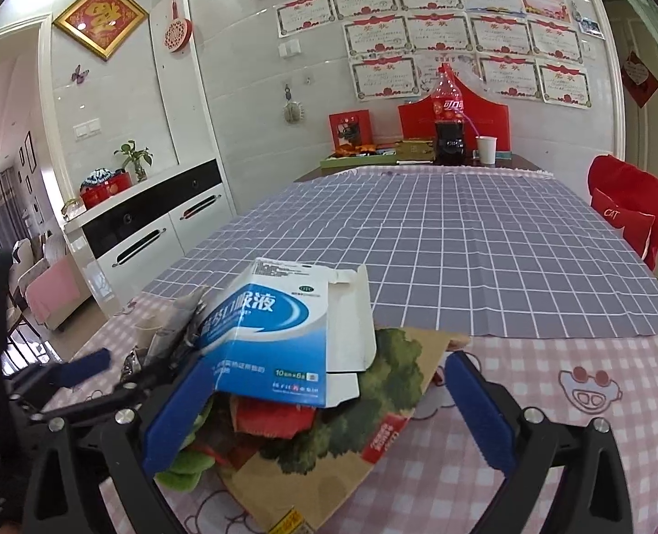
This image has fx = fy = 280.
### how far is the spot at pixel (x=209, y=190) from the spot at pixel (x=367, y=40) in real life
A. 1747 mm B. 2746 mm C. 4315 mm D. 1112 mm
D

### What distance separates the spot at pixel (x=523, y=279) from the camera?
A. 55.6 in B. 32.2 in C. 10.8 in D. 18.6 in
C

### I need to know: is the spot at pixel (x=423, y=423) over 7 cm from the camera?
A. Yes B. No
A

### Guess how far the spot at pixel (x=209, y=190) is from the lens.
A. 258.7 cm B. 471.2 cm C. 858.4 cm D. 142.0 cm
D

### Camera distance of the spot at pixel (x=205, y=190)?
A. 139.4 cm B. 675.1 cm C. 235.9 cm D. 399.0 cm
A

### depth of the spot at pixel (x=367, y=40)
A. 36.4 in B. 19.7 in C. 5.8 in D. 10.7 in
A

